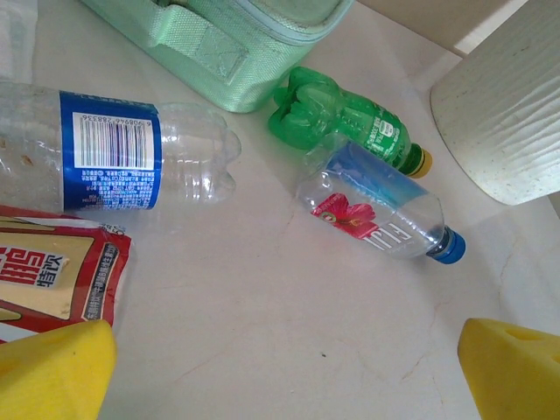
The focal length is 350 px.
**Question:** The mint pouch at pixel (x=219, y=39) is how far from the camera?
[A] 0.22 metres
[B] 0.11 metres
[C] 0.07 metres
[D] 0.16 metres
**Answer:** A

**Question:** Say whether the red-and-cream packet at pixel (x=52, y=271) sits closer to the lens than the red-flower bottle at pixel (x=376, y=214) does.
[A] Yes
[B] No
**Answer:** A

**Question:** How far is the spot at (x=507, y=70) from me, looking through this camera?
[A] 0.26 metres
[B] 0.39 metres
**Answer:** B

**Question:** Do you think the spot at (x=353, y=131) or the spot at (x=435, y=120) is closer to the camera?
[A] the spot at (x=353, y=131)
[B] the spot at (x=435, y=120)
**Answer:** A

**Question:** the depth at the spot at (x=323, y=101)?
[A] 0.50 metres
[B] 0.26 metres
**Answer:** B

